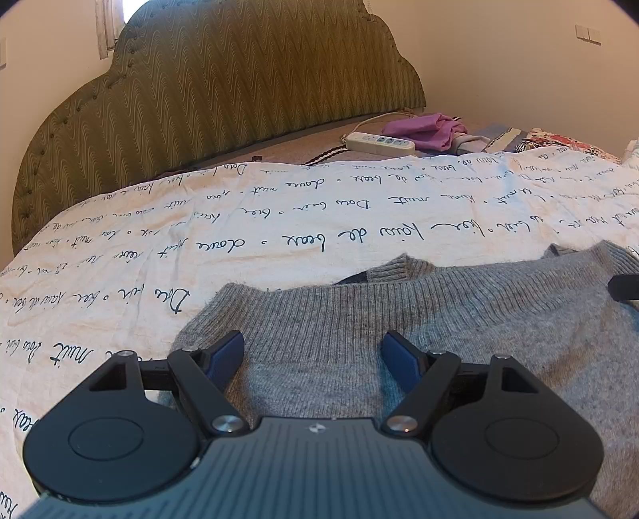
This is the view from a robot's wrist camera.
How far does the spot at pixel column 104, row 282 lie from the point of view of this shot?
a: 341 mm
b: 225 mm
b

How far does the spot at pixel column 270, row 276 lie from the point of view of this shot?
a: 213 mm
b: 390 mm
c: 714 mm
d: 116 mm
a

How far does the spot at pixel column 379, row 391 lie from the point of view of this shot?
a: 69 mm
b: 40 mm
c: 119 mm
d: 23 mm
c

